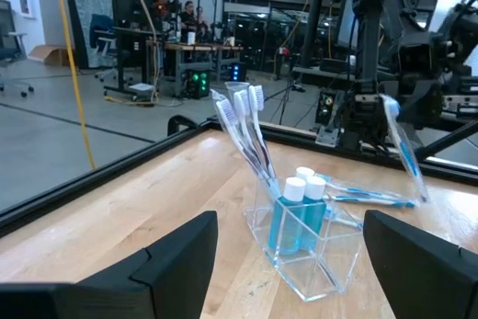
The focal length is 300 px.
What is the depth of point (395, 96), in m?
0.425
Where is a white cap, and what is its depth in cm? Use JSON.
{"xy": [294, 187], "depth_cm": 33.6}
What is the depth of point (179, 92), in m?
3.683
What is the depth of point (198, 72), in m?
3.742
